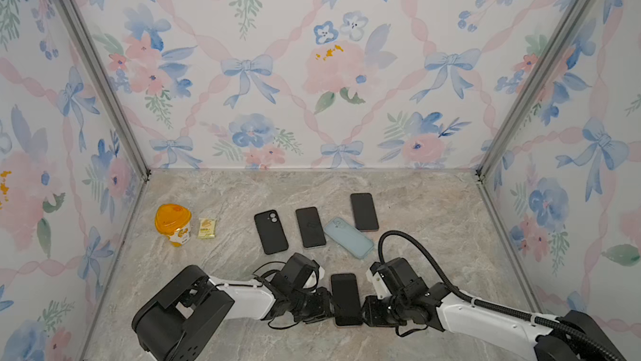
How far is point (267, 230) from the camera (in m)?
1.08
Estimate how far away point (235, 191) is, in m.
1.18
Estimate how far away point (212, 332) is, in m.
0.48
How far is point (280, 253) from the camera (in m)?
1.02
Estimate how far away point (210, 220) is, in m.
1.09
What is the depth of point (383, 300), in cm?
80.0
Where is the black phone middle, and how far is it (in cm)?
(311, 231), 107.0 cm
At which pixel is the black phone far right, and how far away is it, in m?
(365, 219), 1.097 m
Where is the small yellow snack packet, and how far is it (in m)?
(207, 226), 1.069 m
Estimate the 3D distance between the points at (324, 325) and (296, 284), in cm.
22.0
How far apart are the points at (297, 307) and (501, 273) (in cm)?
60.9
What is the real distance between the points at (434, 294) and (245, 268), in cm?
52.3
